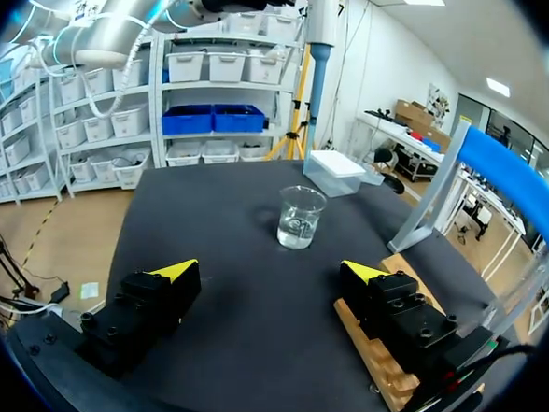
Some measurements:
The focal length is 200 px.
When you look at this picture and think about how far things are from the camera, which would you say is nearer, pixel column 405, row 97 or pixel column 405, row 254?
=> pixel column 405, row 254
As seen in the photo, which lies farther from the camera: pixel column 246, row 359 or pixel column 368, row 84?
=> pixel column 368, row 84
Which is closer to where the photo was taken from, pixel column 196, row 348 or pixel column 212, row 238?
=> pixel column 196, row 348
